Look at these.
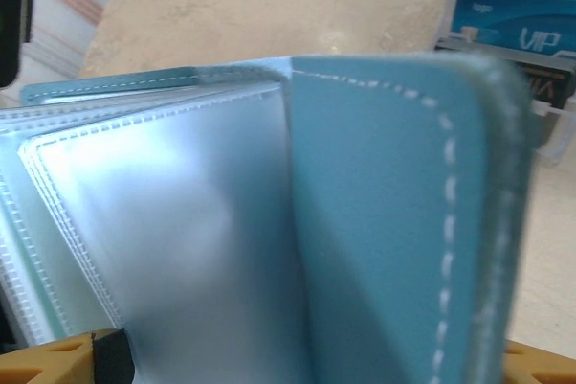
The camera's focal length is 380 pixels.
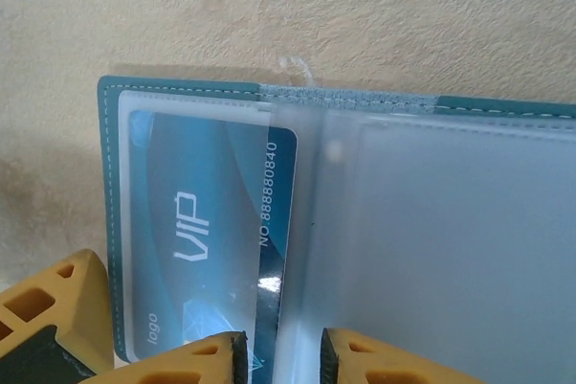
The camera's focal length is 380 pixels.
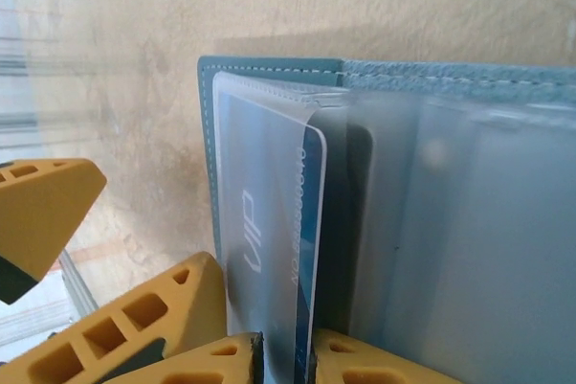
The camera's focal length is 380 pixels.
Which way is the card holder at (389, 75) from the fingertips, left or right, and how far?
Right: 0.8in

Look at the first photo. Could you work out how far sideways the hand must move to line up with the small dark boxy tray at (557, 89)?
Right: 6.5in

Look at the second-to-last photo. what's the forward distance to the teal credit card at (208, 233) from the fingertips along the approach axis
0.9in

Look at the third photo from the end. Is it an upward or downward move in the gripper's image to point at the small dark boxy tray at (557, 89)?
Up

